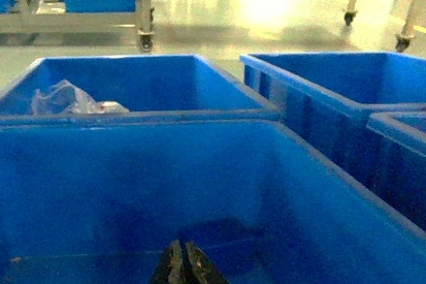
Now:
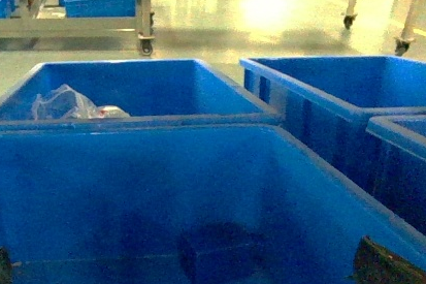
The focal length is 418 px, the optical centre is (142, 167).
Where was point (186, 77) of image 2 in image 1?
[185, 73]
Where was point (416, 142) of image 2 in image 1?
[416, 138]
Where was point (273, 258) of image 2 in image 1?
[273, 254]
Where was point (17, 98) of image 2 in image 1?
[16, 93]
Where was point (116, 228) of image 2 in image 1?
[115, 224]
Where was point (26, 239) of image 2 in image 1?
[25, 234]
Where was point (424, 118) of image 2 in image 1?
[425, 114]
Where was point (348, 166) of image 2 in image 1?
[348, 163]
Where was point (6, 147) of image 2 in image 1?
[5, 141]
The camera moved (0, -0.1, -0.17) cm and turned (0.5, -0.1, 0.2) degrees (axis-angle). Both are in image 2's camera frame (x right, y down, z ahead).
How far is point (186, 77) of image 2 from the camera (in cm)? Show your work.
Match in image 1: (185, 73)
Lens distortion: small
With the camera's turn undone = (185, 73) rotated by (-0.5, 0.1, -0.2) degrees = (185, 77)
Disparity in x = 185 - 186 = -1 px, too small to triangulate
Depth ~ 87.6 cm
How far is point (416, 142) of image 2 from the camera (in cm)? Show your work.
Match in image 1: (416, 138)
Lens distortion: small
With the camera's turn undone = (416, 138) rotated by (-0.5, 0.1, -0.2) degrees = (417, 141)
Disparity in x = 417 - 416 = 1 px, too small to triangulate
Depth ~ 37.9 cm
